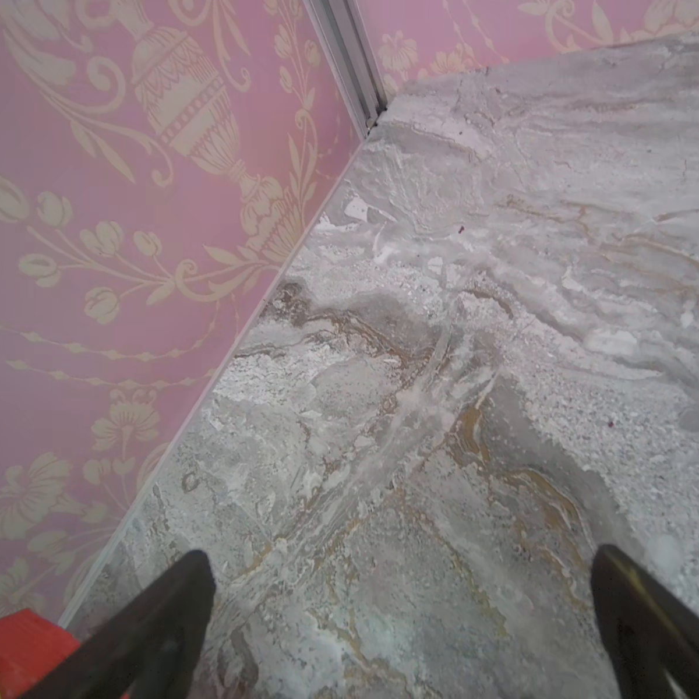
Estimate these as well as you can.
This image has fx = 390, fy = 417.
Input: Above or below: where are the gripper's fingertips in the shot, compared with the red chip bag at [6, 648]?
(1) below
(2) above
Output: 2
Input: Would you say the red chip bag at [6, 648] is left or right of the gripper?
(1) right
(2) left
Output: 2
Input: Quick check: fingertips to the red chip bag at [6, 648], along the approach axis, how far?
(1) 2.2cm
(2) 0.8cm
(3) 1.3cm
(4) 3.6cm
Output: 4
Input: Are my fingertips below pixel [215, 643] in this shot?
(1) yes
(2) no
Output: 2
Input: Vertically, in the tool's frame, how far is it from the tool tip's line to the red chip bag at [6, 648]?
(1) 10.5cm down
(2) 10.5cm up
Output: 1
